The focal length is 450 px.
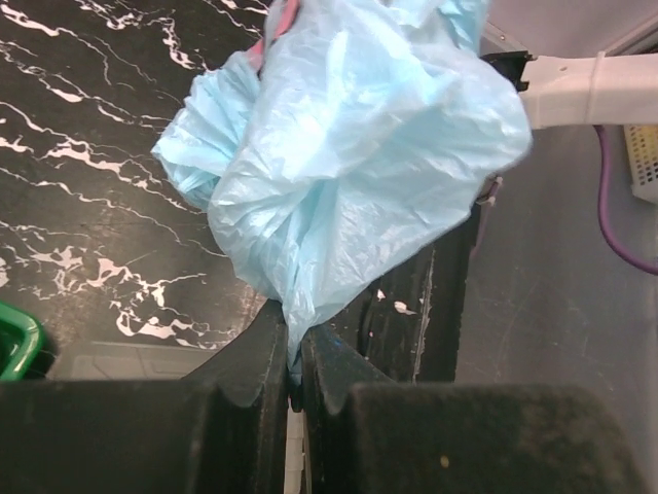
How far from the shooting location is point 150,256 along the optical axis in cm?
40.6

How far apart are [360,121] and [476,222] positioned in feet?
1.734

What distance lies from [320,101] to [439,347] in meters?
0.456

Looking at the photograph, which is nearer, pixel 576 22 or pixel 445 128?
pixel 445 128

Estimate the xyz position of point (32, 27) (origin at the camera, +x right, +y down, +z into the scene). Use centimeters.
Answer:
(-28.8, -21.3, 41.1)

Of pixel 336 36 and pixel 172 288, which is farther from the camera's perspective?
pixel 172 288

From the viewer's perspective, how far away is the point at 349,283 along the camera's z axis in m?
0.115

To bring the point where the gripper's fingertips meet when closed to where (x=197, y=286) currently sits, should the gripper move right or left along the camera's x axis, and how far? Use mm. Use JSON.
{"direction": "left", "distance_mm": 114}

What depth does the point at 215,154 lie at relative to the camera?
5.37 inches

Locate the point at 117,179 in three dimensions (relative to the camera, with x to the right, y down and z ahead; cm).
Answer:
(-20.1, -6.4, 41.0)

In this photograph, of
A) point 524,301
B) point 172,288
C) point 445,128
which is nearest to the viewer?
point 445,128

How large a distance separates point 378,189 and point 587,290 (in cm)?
66.7

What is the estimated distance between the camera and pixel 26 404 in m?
0.031

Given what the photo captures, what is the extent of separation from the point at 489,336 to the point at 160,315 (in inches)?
15.52

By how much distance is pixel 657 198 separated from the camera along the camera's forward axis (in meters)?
0.774

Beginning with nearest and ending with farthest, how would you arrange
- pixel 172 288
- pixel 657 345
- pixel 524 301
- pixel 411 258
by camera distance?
pixel 172 288, pixel 411 258, pixel 524 301, pixel 657 345

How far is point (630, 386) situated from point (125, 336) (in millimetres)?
683

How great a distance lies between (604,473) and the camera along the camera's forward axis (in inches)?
1.21

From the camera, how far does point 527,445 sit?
0.032 meters

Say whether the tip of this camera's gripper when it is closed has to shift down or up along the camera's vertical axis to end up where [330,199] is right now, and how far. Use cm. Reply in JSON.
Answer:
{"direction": "up", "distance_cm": 3.2}

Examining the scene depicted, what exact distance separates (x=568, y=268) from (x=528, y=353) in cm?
16.1

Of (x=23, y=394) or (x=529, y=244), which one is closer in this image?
(x=23, y=394)

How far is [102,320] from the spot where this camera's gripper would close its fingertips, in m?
0.295

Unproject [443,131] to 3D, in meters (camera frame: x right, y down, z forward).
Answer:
(0.029, -0.029, 0.115)

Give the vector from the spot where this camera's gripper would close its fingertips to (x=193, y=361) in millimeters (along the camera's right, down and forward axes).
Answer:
(-99, 75, 207)

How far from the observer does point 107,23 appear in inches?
17.58

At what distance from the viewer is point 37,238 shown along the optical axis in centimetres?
36.7
